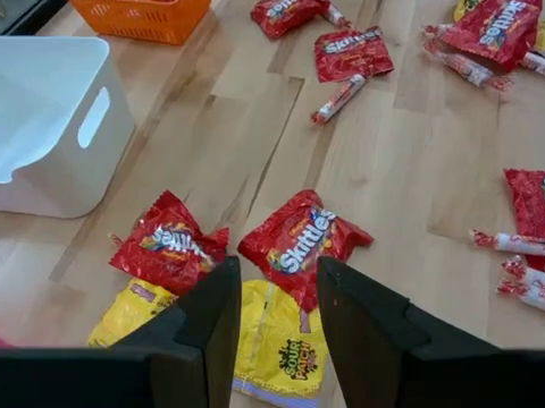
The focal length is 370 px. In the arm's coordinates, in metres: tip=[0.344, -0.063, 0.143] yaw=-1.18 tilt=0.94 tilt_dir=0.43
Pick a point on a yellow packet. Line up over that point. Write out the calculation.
Yellow packet: pixel (143, 299)
Where the gripper would land: (277, 365)
Offset right in the picture: about -0.088 m
Offset up in the picture: about 0.042 m
Picture right, in the arm's axes = (cos(yaw), sin(yaw)) = (cos(-1.18), sin(-1.18)) = (0.381, -0.925)
Picture up, in the arm's axes = (-sin(yaw), cos(yaw)) = (0.925, 0.381)
Move = offset right * picture right + offset up * picture up = -0.088 * (0.381, -0.925) + 0.042 * (0.925, 0.381) = (0.005, 0.097) m
Goal = tip + move = (0.344, -0.063) + (0.005, 0.097) = (0.349, 0.034) m
Distance to move = sqrt(0.005^2 + 0.097^2) = 0.097 m
Lined up to begin with (within 0.02 m)? 0.097 >= 0.02, so no
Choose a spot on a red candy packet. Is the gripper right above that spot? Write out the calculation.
Red candy packet: pixel (302, 234)
Where the gripper would land: (277, 365)
Offset right in the picture: about 0.023 m
Offset up in the picture: about 0.089 m
Picture right, in the arm's axes = (cos(yaw), sin(yaw)) = (cos(-1.18), sin(-1.18)) = (0.381, -0.925)
Picture up, in the arm's axes = (-sin(yaw), cos(yaw)) = (0.925, 0.381)
Move = offset right * picture right + offset up * picture up = 0.023 * (0.381, -0.925) + 0.089 * (0.925, 0.381) = (0.091, 0.013) m
Goal = tip + move = (0.344, -0.063) + (0.091, 0.013) = (0.435, -0.050) m
Distance to move = sqrt(0.091^2 + 0.013^2) = 0.092 m
Lined up (within 0.02 m)? 0.092 >= 0.02, so no
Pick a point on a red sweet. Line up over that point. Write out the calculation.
Red sweet: pixel (350, 50)
Where the gripper would land: (277, 365)
Offset right in the picture: about 0.089 m
Offset up in the picture: about 0.294 m
Picture right, in the arm's axes = (cos(yaw), sin(yaw)) = (cos(-1.18), sin(-1.18)) = (0.381, -0.925)
Picture up, in the arm's axes = (-sin(yaw), cos(yaw)) = (0.925, 0.381)
Move = offset right * picture right + offset up * picture up = 0.089 * (0.381, -0.925) + 0.294 * (0.925, 0.381) = (0.306, 0.030) m
Goal = tip + move = (0.344, -0.063) + (0.306, 0.030) = (0.650, -0.033) m
Distance to move = sqrt(0.306^2 + 0.030^2) = 0.307 m
Lined up to begin with (within 0.02 m)? 0.307 >= 0.02, so no
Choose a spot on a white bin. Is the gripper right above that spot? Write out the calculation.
White bin: pixel (7, 124)
Where the gripper would land: (277, 365)
Offset right in the picture: about -0.261 m
Offset up in the picture: about 0.233 m
Picture right, in the arm's axes = (cos(yaw), sin(yaw)) = (cos(-1.18), sin(-1.18)) = (0.381, -0.925)
Picture up, in the arm's axes = (-sin(yaw), cos(yaw)) = (0.925, 0.381)
Move = offset right * picture right + offset up * picture up = -0.261 * (0.381, -0.925) + 0.233 * (0.925, 0.381) = (0.116, 0.330) m
Goal = tip + move = (0.344, -0.063) + (0.116, 0.330) = (0.460, 0.267) m
Distance to move = sqrt(0.116^2 + 0.330^2) = 0.350 m
Lined up (within 0.02 m)? 0.350 >= 0.02, so no
